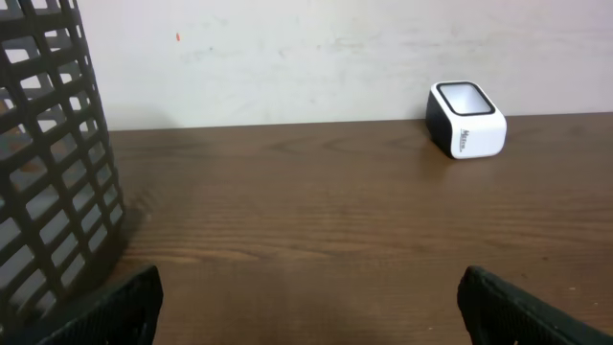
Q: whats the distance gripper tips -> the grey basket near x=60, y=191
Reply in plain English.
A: Distance from the fingertips to the grey basket near x=60, y=191: 223 mm.
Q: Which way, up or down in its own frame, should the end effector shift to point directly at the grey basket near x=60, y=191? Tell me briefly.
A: Shift down.
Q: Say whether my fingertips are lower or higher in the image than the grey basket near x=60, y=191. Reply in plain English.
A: In the image, the fingertips appear lower than the grey basket near x=60, y=191.
